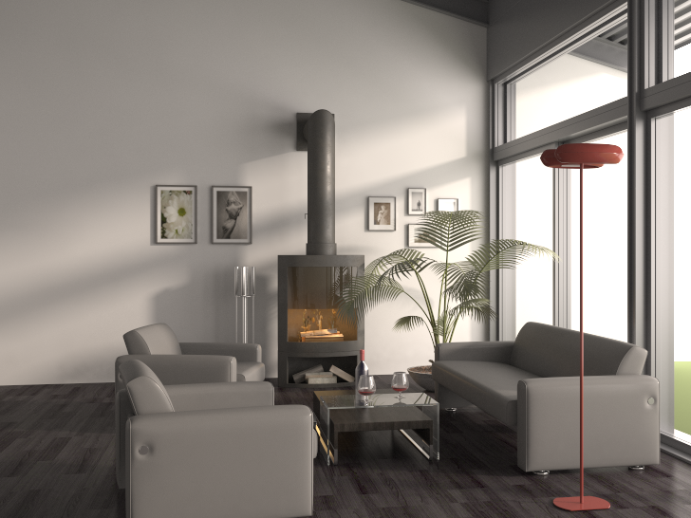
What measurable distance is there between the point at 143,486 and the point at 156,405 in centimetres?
36

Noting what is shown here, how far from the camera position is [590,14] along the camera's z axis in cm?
629

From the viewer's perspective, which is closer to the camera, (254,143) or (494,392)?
(494,392)

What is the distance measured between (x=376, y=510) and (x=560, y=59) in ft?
20.5

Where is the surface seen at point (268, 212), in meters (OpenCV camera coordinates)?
(-0.77, -0.46, 8.51)

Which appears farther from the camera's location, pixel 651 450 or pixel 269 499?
pixel 651 450

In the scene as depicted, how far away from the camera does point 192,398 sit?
15.0 feet

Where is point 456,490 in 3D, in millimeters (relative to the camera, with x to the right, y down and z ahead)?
(586, 1229, 4441)

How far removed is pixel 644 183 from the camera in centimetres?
559

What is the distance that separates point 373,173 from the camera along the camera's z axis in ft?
28.4

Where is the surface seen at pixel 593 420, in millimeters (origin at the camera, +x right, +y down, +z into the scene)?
(1410, 920, 4721)

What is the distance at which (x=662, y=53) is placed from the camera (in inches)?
218

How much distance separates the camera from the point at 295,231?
8.54 meters

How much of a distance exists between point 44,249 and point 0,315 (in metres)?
0.74

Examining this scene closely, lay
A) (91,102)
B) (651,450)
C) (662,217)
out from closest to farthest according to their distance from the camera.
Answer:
(651,450) → (662,217) → (91,102)

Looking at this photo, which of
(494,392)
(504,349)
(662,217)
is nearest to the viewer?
(494,392)

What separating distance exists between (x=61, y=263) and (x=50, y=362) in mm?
960

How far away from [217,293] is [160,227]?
2.80 ft

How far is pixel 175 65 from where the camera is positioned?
27.5 ft

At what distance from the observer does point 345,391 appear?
6.15 meters

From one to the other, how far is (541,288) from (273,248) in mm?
2881

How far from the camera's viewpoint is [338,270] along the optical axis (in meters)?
7.89
